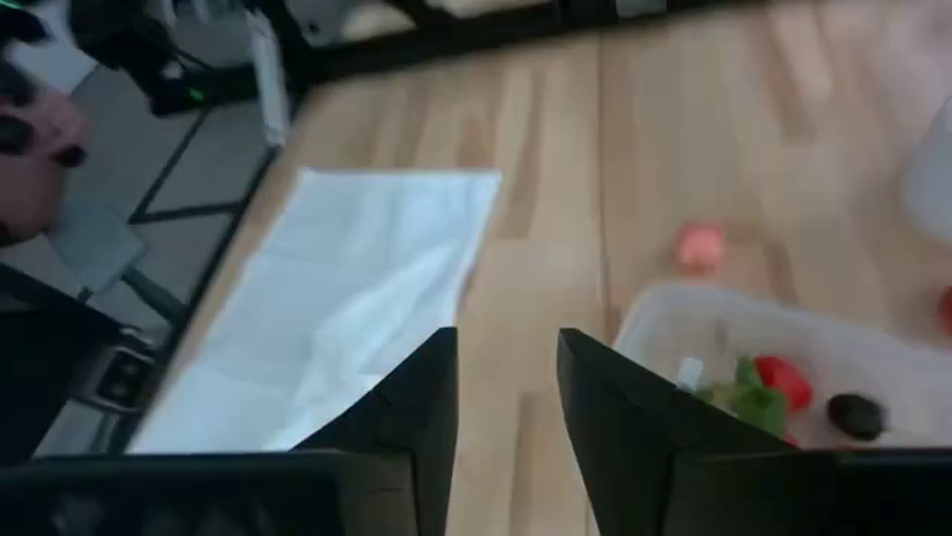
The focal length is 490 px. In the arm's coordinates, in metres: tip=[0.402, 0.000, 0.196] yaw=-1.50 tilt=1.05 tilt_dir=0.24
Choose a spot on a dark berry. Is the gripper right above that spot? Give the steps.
Dark berry: pixel (853, 414)
Spot straight below the gripper: (602, 522)
Error right in the image ≈ 0.134 m
Error up in the image ≈ 0.040 m
Image right, in the arm's axes = (cos(yaw), sin(yaw)) = (cos(-1.50), sin(-1.50)) = (0.071, -0.997)
Image up, in the arm's axes = (-sin(yaw), cos(yaw)) = (0.997, 0.071)
Move = error right * image right + error up * image up = 0.134 * (0.071, -0.997) + 0.040 * (0.997, 0.071) = (0.049, -0.131) m
Goal = tip + move = (0.402, 0.000) + (0.049, -0.131) = (0.451, -0.131) m
Length of the move = sqrt(0.049^2 + (-0.131)^2) = 0.140 m
Lined up (within 0.02 m)? 0.140 >= 0.02, so no
